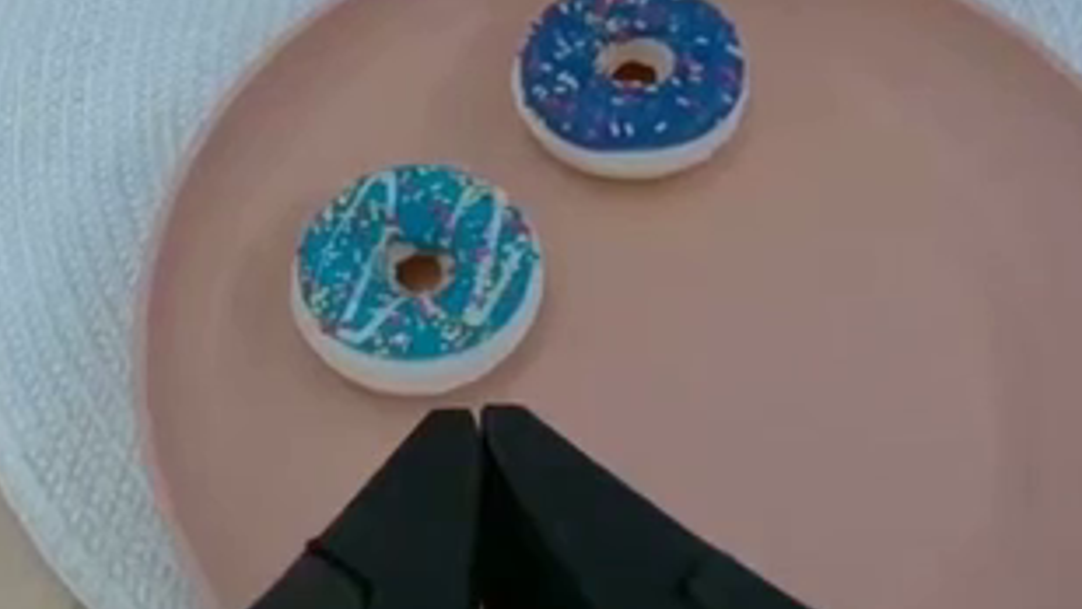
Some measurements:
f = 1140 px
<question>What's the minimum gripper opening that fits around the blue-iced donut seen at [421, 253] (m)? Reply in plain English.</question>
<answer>Just about 0.047 meters.</answer>
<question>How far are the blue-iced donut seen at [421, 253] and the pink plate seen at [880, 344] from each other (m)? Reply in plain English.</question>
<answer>0.091 meters or so.</answer>
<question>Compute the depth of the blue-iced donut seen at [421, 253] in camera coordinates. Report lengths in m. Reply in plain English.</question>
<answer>It's 0.221 meters away.</answer>
